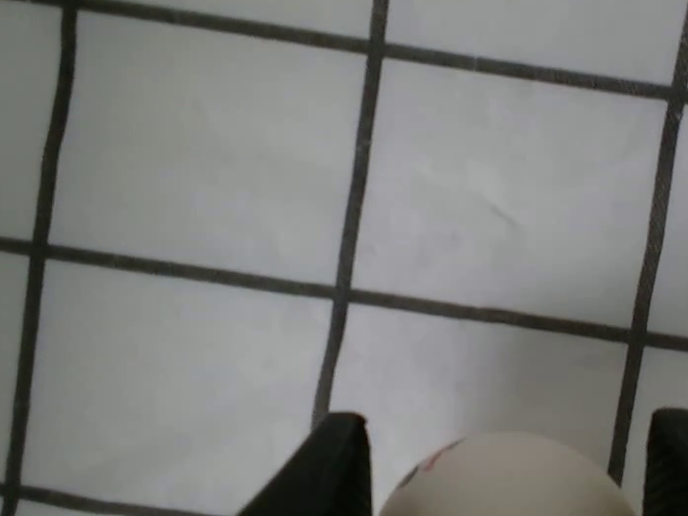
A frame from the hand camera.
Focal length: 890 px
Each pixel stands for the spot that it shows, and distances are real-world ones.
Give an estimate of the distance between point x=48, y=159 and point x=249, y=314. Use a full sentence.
In the real scene, point x=48, y=159 and point x=249, y=314 are separated by 1.5 inches, point to point.

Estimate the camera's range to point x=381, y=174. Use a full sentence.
The estimated depth of point x=381, y=174 from the camera is 5.4 inches.

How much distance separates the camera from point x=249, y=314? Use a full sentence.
Seen from the camera, point x=249, y=314 lies at a depth of 5.6 inches.

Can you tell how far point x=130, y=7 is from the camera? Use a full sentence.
From the viewpoint of this photo, point x=130, y=7 is 5.6 inches away.

